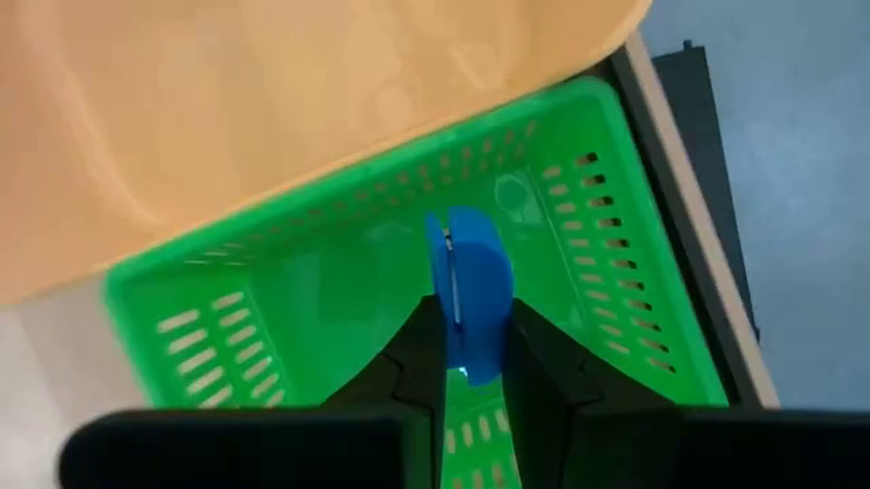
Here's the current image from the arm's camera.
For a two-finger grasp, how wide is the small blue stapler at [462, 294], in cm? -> 1.5 centimeters.
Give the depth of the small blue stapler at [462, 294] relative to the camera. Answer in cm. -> 9.0 centimeters.
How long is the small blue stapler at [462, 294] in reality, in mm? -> 38 millimeters.
